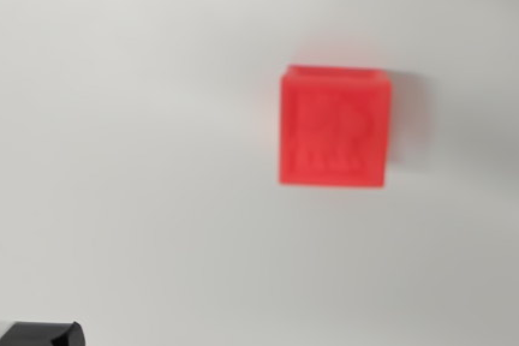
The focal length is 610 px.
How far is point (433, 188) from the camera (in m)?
0.362
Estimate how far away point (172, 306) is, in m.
0.385
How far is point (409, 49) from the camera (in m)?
0.340
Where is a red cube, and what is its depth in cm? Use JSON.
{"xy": [335, 108], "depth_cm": 29.9}
